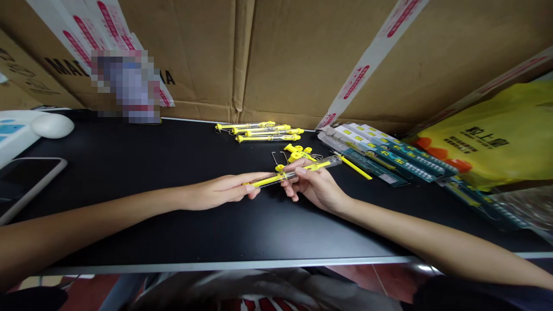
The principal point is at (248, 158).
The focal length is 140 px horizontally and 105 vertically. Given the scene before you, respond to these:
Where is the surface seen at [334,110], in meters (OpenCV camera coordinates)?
(0.229, -0.171, 0.376)

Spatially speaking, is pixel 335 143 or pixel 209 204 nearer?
pixel 209 204

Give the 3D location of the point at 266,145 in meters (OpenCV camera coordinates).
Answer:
(0.046, -0.045, 0.360)

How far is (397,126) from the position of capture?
1.415ft

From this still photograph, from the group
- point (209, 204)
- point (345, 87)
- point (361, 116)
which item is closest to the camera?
point (209, 204)

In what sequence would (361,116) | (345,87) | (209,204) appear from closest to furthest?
1. (209,204)
2. (345,87)
3. (361,116)

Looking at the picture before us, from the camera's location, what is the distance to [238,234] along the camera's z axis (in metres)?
0.266

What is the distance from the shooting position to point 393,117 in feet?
1.307

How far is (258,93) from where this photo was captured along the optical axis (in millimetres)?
337

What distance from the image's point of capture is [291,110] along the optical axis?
378mm

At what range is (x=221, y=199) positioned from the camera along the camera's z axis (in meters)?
0.186

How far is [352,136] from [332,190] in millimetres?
219

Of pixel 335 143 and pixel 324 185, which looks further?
pixel 335 143

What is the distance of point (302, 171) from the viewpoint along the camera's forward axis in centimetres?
20.6

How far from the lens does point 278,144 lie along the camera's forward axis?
37.4cm

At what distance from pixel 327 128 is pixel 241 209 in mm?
338

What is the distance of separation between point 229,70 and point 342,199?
14.47 inches

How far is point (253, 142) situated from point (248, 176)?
0.168m

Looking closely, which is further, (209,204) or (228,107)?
(228,107)

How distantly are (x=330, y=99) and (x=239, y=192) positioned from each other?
0.368 m

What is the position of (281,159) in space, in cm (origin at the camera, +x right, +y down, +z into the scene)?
(7.6, 0.2, 32.7)

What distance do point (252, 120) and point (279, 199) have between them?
0.287 metres

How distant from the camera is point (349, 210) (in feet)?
0.678
